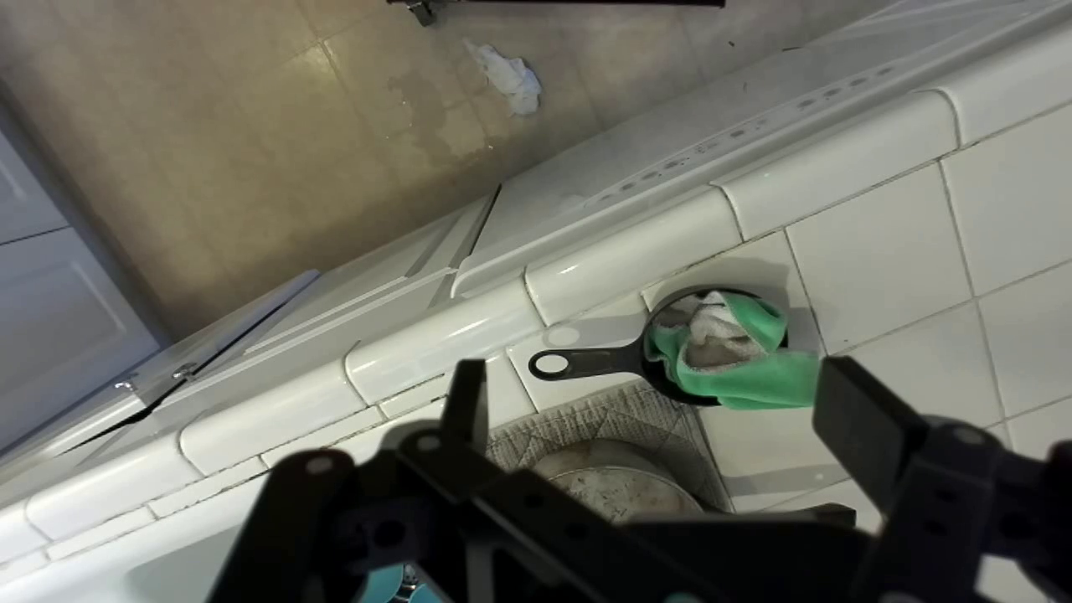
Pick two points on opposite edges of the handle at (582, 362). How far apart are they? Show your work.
Actual size: about 8.5 cm
Edges: (528, 365), (639, 359)
Apparent size = sqrt((639 - 528)^2 + (365 - 359)^2) = 111 px
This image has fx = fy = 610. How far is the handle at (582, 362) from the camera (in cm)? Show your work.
Distance from the camera = focal length * actual size / apparent size = 610 * 8.5 / 111 = 46.7 cm
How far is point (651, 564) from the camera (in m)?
0.076
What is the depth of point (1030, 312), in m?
0.459
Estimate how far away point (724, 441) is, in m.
0.495
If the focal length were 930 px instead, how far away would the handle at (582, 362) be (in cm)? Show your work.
Distance from the camera = focal length * actual size / apparent size = 930 * 8.5 / 111 = 71.2 cm
